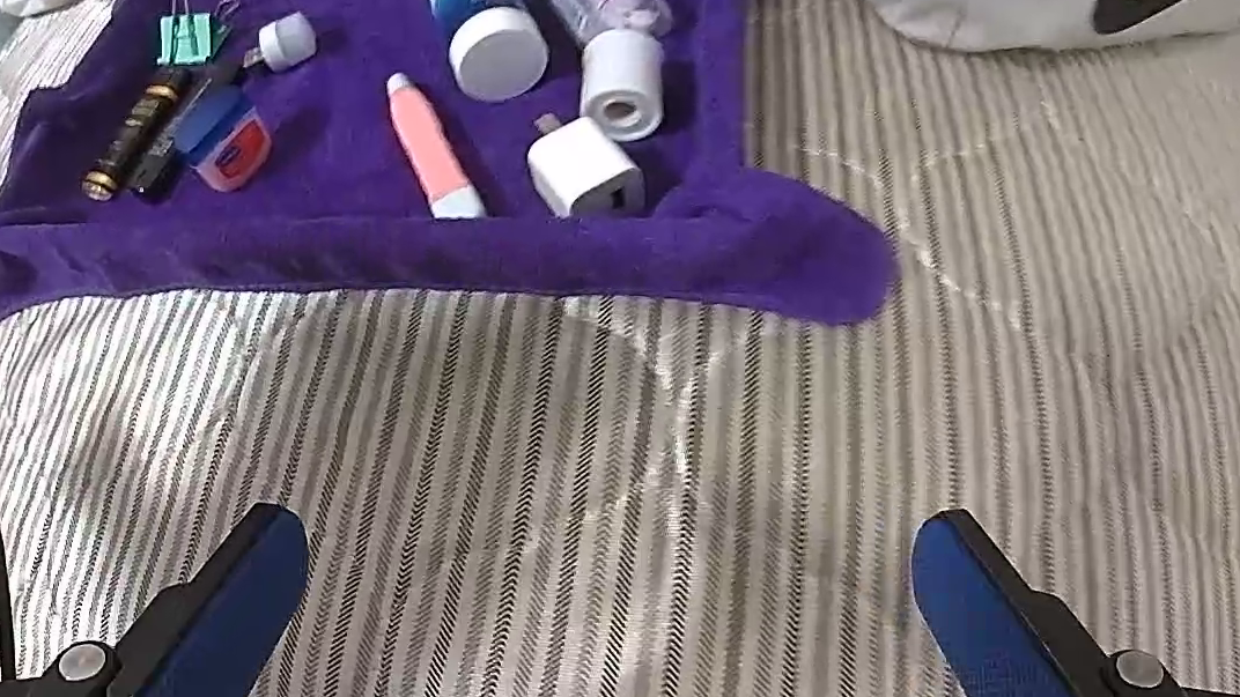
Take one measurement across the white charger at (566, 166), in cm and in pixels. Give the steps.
True span ≈ 3.4 cm
Edge pixels: (529, 166), (635, 166)
Span in the image = 635 - 529 = 106 px
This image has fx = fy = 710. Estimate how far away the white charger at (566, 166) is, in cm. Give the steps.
Distance from the camera = focal length * true span / span in the image = 710 * 3.4 / 106 = 22.8 cm
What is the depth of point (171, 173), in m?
0.27
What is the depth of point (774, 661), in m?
0.17
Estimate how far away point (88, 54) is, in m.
0.29
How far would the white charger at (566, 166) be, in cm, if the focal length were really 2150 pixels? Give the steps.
Distance from the camera = focal length * true span / span in the image = 2150 * 3.4 / 106 = 69.0 cm
